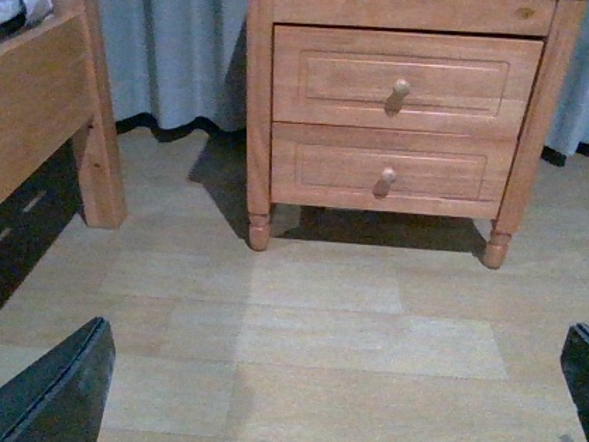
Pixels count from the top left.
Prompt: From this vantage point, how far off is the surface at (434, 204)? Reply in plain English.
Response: The camera sees the surface at (434, 204) at a depth of 88.7 centimeters.

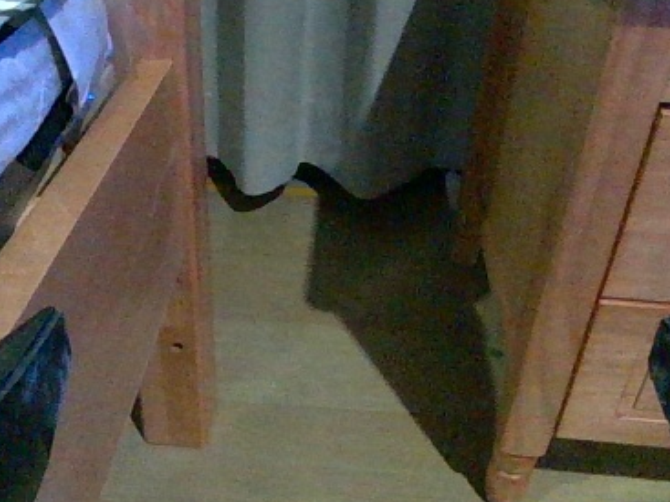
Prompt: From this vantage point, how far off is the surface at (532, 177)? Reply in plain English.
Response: The camera sees the surface at (532, 177) at a depth of 55.8 centimeters.

